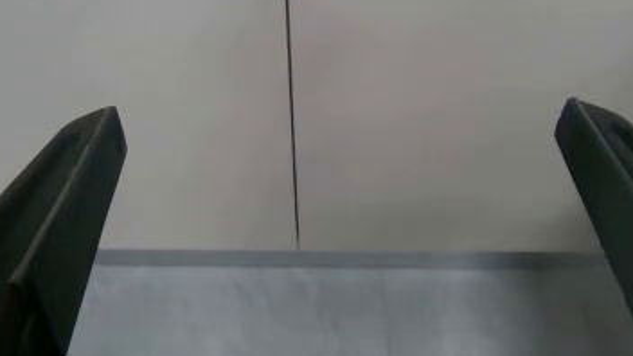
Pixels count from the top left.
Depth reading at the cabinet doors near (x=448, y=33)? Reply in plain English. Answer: From the viewpoint of this photo, the cabinet doors near (x=448, y=33) is 20.3 in away.
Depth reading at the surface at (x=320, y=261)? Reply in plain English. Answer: From the viewpoint of this photo, the surface at (x=320, y=261) is 33.8 in away.
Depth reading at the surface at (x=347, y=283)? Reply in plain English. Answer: From the viewpoint of this photo, the surface at (x=347, y=283) is 33.4 in away.
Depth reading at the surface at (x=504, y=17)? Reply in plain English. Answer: From the viewpoint of this photo, the surface at (x=504, y=17) is 19.9 in away.
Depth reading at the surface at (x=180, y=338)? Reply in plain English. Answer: From the viewpoint of this photo, the surface at (x=180, y=338) is 30.8 in away.
